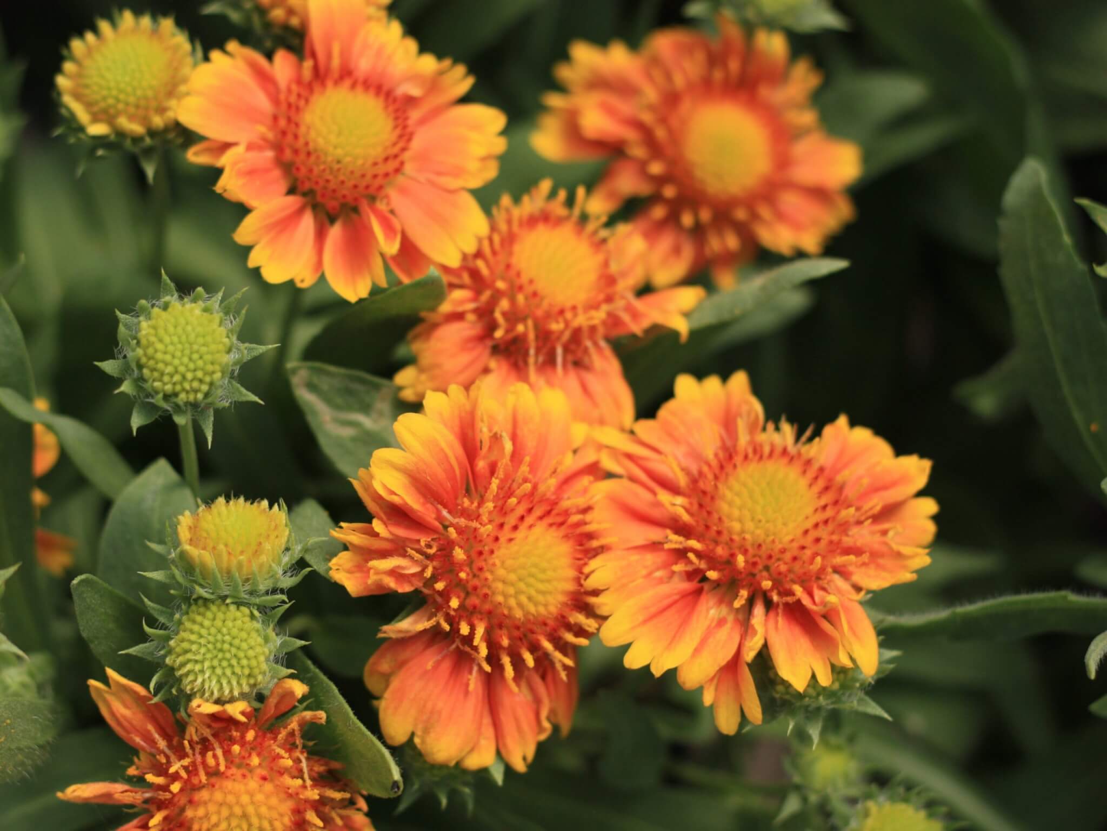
Measured point to point, the dark green shaded leaf @ <348, 734> and the green leaf @ <722, 324> are 12.5 centimetres apart.
The width across the yellow flower @ <752, 542> works out to 6.7 centimetres.
From the lens, the dark green shaded leaf @ <348, 734> is about 30.3 centimetres away.
Relative to the camera, the yellow flower @ <752, 542> sits at a depth of 32.5 centimetres.
